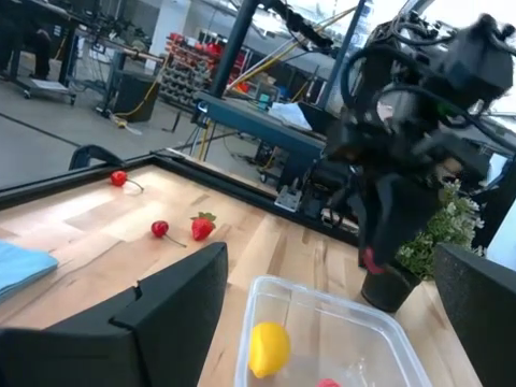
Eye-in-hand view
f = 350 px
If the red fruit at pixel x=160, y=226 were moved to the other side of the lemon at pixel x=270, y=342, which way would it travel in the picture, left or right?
right
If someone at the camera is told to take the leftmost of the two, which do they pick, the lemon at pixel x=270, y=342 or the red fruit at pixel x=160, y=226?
the red fruit
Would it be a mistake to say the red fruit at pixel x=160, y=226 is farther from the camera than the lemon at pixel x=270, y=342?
no
